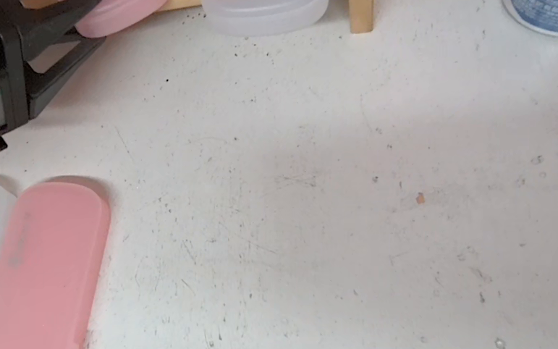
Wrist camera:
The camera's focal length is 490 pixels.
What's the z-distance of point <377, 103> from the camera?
338 mm
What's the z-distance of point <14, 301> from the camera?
307 mm
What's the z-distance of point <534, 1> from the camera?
319 mm
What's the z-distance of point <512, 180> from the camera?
308 mm
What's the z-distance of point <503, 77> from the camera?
331 mm
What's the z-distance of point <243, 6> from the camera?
281 mm
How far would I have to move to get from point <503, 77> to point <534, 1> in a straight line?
43 mm
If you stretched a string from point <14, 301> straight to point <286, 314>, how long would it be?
182 mm
